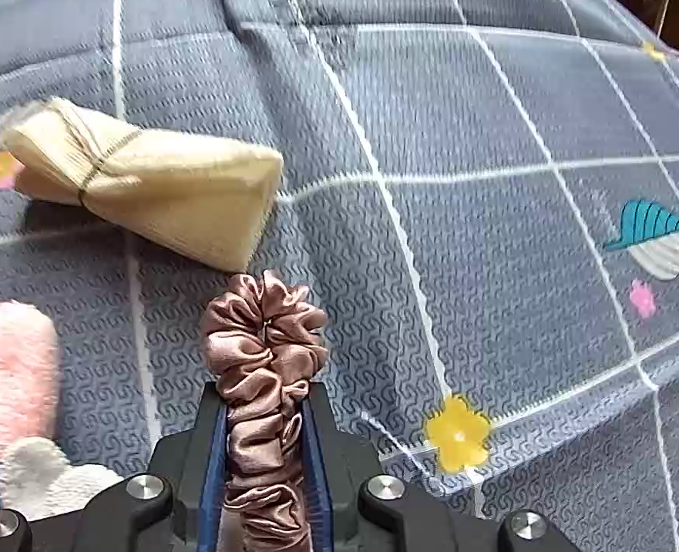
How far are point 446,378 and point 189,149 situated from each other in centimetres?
12.0

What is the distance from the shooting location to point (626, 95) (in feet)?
0.88

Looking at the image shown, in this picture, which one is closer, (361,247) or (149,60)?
(361,247)

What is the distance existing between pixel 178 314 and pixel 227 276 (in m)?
0.02

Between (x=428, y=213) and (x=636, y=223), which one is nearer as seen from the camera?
(x=428, y=213)

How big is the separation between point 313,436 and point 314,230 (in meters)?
0.10

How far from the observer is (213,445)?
8.8 centimetres

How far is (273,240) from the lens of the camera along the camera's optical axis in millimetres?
176

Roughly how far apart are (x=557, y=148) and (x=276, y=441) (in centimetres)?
20.9

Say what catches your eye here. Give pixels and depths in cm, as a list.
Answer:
- dusty-pink satin scrunchie (267, 348): 11.6 cm

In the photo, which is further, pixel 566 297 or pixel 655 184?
pixel 655 184

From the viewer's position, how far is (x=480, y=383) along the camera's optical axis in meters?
0.17

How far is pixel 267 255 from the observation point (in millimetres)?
173

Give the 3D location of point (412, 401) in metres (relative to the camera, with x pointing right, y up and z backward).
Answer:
(0.026, -0.043, -0.159)

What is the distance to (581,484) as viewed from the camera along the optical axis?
6.23 inches

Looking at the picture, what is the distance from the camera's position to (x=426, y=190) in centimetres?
19.7

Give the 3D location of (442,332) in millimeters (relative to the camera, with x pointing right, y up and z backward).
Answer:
(39, -21, -172)

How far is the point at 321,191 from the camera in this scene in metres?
0.19
